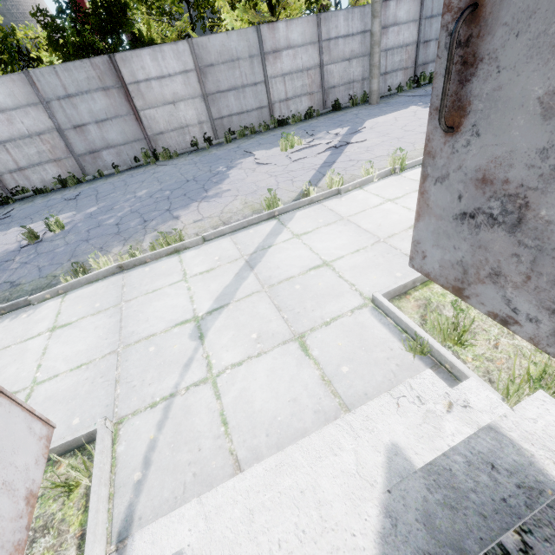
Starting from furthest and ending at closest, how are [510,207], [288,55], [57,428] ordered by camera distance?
[288,55]
[57,428]
[510,207]

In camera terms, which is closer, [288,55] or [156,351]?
[156,351]

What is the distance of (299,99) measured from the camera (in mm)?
13523

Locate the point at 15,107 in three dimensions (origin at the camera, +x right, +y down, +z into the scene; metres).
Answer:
(-9.46, -6.11, 10.01)

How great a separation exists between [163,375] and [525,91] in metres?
3.43

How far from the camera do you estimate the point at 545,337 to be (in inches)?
48.9

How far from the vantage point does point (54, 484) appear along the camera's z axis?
2127 millimetres

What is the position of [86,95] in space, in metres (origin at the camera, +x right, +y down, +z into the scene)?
(-7.24, -6.88, 10.51)

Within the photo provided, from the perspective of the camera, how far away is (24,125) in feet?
33.9

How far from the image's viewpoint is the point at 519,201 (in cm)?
113

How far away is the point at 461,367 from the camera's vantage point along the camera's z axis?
2.37 meters

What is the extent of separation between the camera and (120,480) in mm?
2285

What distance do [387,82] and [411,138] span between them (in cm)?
945

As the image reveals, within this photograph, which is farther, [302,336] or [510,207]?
[302,336]

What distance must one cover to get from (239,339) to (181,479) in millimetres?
1401

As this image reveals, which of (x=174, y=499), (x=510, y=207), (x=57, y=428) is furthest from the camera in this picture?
(x=57, y=428)

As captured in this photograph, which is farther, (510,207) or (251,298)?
(251,298)

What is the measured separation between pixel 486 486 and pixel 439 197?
4.41 ft

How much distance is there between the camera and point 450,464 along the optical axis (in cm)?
125

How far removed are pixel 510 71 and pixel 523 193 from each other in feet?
1.46

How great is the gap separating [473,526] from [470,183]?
1.44m

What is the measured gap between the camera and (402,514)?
115cm

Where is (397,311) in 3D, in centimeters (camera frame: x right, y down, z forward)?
(129, 37, 297)
